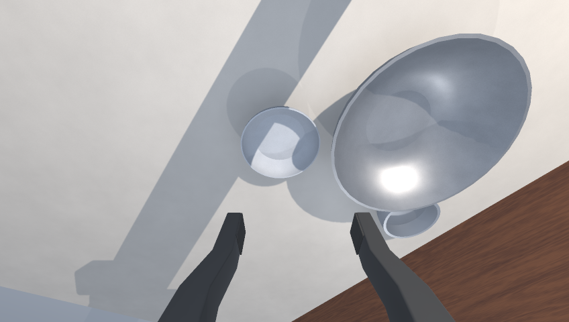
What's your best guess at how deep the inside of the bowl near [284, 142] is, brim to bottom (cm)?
1.9 cm.

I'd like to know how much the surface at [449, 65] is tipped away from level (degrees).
43°.

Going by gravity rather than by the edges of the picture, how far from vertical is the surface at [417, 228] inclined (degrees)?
2°.

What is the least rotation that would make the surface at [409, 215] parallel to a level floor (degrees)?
0°.

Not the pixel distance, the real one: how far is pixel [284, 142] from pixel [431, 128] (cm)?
17.7 cm.

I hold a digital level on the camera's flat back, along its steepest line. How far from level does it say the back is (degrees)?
33°.

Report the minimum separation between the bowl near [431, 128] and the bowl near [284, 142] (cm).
1.5 cm.

